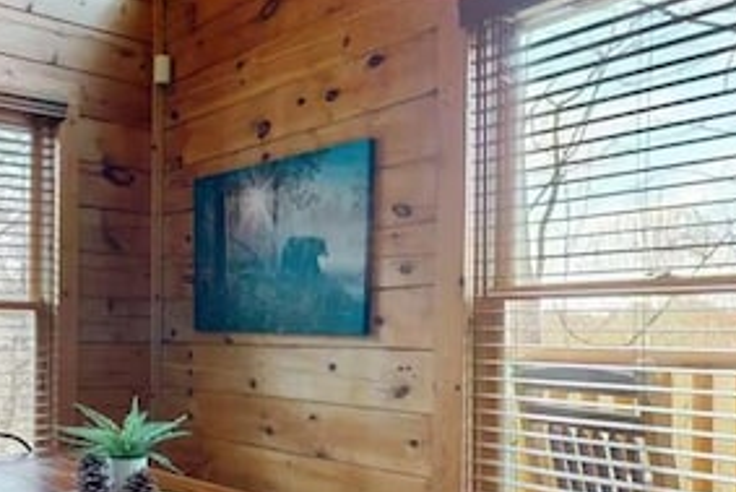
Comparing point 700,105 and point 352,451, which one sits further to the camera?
point 352,451

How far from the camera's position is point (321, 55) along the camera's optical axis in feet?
9.43

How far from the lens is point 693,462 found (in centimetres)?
198

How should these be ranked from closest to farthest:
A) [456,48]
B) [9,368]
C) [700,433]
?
1. [700,433]
2. [456,48]
3. [9,368]

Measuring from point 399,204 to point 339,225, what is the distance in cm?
24

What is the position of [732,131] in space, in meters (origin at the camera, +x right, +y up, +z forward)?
(0.77, 0.24, 1.98)

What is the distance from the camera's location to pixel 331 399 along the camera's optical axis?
2720mm

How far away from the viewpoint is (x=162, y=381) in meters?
3.39

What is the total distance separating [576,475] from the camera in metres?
2.16

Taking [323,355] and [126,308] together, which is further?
[126,308]

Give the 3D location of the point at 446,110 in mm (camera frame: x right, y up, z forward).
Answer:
(205, 377, 2461)

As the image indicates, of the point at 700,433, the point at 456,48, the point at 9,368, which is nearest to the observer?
the point at 700,433

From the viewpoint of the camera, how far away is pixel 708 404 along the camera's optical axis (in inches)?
77.5

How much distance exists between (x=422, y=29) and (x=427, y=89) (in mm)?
186

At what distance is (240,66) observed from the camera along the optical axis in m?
3.18

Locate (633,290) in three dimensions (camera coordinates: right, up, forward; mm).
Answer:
(615, -115, 2083)

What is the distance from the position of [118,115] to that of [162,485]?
1798mm

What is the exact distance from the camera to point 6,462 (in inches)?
93.6

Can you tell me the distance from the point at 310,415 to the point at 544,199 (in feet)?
3.51

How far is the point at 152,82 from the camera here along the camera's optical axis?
3.52m

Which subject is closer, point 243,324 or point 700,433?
point 700,433

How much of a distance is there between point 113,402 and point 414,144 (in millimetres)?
1702

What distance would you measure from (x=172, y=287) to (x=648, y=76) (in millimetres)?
2033
